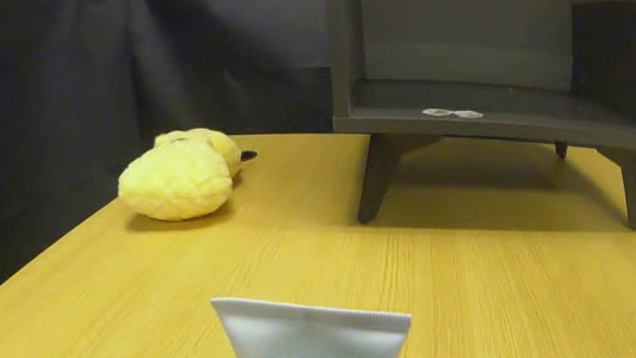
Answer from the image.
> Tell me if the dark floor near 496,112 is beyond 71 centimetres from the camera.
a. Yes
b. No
b
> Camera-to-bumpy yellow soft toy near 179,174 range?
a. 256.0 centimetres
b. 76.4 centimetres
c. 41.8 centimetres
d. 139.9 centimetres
c
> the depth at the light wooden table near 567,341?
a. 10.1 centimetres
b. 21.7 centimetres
b
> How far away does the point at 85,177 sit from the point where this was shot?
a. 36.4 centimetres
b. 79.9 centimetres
b
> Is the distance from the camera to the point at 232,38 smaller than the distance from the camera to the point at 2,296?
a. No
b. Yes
a
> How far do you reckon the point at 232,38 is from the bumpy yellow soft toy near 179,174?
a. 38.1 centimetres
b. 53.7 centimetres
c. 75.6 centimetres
b
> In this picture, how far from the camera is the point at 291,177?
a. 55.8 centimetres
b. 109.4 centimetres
a
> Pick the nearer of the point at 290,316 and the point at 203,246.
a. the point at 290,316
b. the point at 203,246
a
